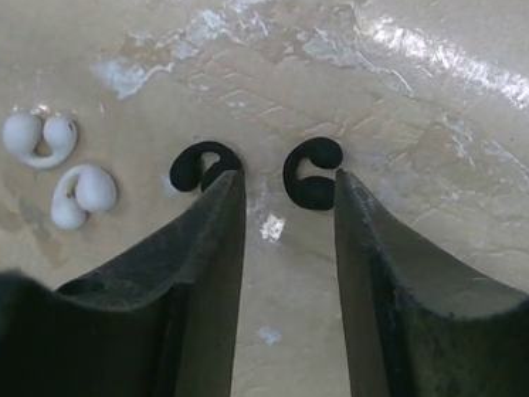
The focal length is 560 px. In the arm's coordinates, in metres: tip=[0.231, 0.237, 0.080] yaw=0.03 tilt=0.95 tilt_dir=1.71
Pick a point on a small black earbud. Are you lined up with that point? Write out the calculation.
Small black earbud: pixel (312, 192)
Going straight down, the gripper lands at: (314, 175)
Error right in the picture ≈ 0.000 m
Error up in the picture ≈ -0.007 m
Picture right, in the arm's axes = (cos(yaw), sin(yaw)) = (cos(0.03), sin(0.03)) = (1.000, 0.030)
Picture up, in the arm's axes = (-sin(yaw), cos(yaw)) = (-0.030, 1.000)
Move = error right * picture right + error up * picture up = 0.000 * (1.000, 0.030) + (-0.007) * (-0.030, 1.000) = (0.000, -0.007) m
New position = tip + move = (0.231, 0.237) + (0.000, -0.007) = (0.231, 0.230) m
Length of the move = sqrt(0.000^2 + (-0.007)^2) = 0.007 m
Lined up (within 0.02 m)? 0.007 < 0.02, so yes
